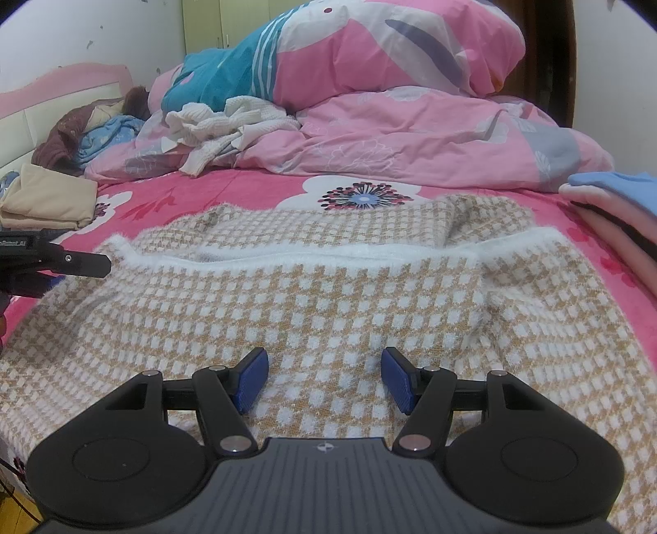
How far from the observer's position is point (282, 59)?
610 mm

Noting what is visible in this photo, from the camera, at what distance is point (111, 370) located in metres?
0.174

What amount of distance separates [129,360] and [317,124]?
0.626m

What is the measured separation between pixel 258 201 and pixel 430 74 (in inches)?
19.51

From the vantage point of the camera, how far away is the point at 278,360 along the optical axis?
0.165 metres

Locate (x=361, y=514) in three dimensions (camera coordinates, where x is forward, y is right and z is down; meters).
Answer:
(0.038, 0.005, 0.036)

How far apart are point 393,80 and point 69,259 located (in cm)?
69.4

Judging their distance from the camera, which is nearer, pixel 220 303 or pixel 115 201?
pixel 220 303

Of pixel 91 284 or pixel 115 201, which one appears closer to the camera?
pixel 91 284

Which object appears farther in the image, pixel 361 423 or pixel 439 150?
pixel 439 150

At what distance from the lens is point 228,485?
4.3 cm

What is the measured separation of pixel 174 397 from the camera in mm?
82

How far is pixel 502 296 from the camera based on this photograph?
162 mm

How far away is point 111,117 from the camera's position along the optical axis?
0.879 meters

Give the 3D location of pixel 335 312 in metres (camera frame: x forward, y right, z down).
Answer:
(0.177, 0.005, 0.018)

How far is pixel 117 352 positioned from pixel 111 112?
50.15 inches

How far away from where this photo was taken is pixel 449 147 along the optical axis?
1.583 ft
